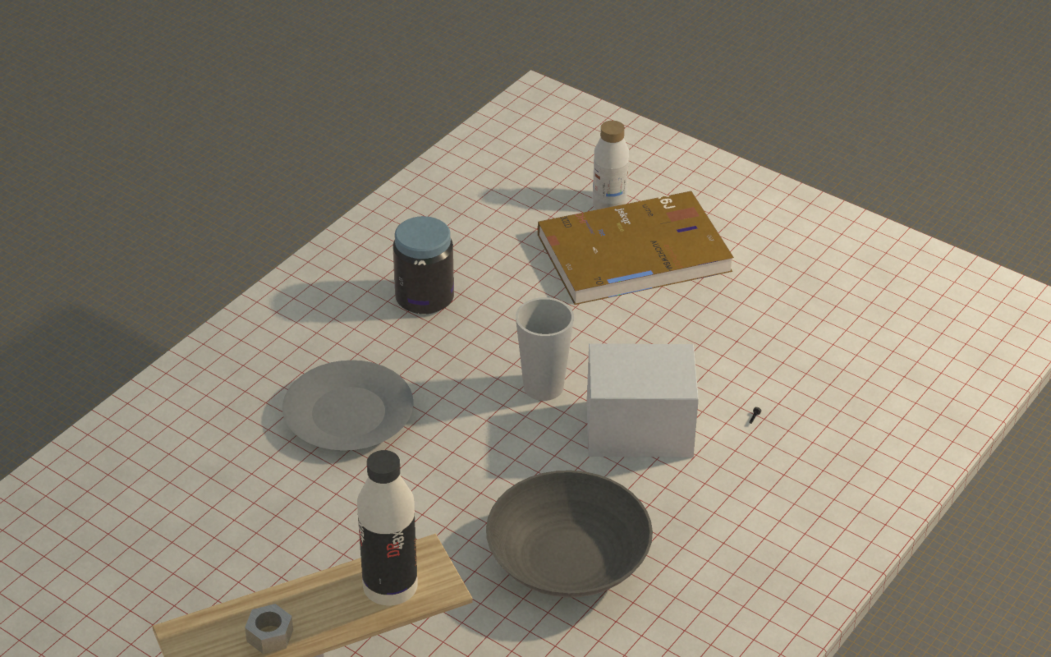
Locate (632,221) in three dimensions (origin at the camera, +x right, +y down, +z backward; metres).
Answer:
(0.134, -0.134, -2.529)

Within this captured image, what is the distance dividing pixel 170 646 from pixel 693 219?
95.9 cm

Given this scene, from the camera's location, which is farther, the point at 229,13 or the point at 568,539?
the point at 229,13

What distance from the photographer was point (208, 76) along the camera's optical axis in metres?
3.953

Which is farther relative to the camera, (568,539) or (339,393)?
(339,393)

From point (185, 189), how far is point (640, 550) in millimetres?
1809

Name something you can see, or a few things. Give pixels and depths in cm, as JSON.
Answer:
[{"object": "jar", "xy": [423, 265], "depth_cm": 237.0}, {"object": "plate", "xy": [347, 405], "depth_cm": 230.3}]

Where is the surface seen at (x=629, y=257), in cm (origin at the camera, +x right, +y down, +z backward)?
(12.8, -8.7, -247.5)

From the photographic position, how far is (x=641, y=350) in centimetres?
224.8

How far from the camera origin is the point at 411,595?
1.913 m

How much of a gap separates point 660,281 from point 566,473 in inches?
15.16

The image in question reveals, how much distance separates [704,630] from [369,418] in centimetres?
47.2

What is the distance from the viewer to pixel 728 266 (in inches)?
97.88

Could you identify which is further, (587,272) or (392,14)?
(392,14)

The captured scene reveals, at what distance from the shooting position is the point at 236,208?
11.947ft

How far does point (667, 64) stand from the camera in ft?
13.110

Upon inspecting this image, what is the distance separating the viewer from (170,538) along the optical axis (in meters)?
2.153

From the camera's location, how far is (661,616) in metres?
2.076
